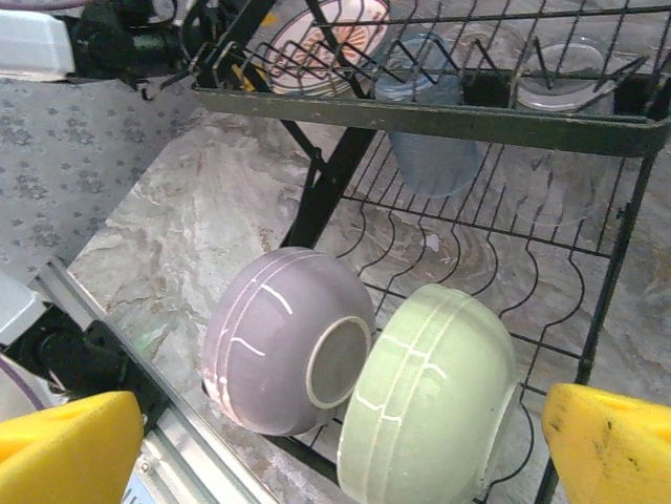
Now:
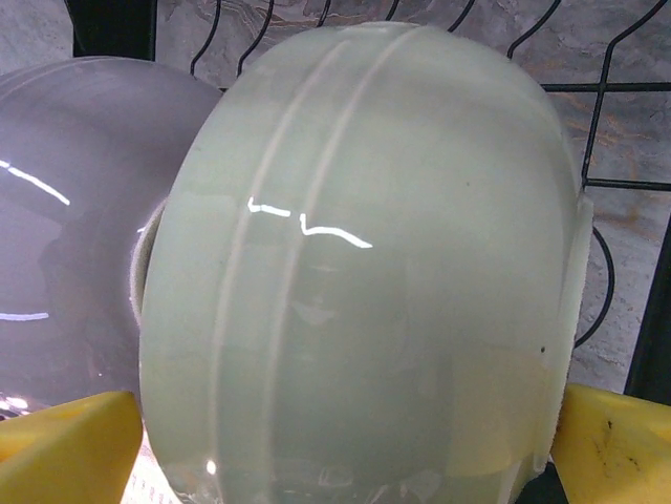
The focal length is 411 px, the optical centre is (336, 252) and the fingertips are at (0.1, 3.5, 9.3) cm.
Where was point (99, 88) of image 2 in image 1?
[328, 267]
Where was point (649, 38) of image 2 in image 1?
[566, 330]
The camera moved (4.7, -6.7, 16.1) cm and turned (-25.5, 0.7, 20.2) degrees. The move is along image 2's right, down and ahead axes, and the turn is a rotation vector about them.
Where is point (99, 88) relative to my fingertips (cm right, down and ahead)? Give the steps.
Match in image 1: (328, 267)
Lens distortion: small
With the camera's turn undone = (328, 267) rotated by (25.5, -0.7, -20.2) degrees = (294, 81)
Disparity in x = 294 - 99 = 195 px
Pixels from centre = 294 - 336 = -42 px
Depth = (focal length * move right - pixels from centre * move ahead) / disparity = (411 * 4.7 - (-42) * 16.1) / 195 = (1931.7 - (-676.2)) / 195 = 2607.9 / 195 = 13.4 cm
Right of the camera: about -7.9 cm
Down from the camera: about -5.4 cm
From the fingertips = (right, down, depth) - fingertips = (-7.9, -5.4, 13.4) - (0.1, 3.5, 9.3) = (-8.0, -8.9, 4.1) cm
If I closed now, would that point be between the fingertips? no
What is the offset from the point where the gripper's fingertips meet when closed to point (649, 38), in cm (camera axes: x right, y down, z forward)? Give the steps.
Match in image 1: (566, 330)
Lens distortion: small
With the camera's turn undone = (566, 330) rotated by (25.5, -0.7, -20.2) degrees = (553, 58)
Disparity in x = 553 - 649 = -96 px
Pixels from centre = 553 - 336 = 217 px
Depth = (focal length * move right - pixels from centre * move ahead) / disparity = (411 * 4.7 - 217 * 16.1) / (-96) = (1931.7 - 3493.7) / (-96) = -1562 / (-96) = 16.3 cm
Right of the camera: about 12.6 cm
Down from the camera: about -8.6 cm
From the fingertips = (right, down, depth) - fingertips = (12.6, -8.6, 16.3) - (0.1, 3.5, 9.3) = (12.5, -12.1, 7.0) cm
If I closed now, would that point be between the fingertips? no
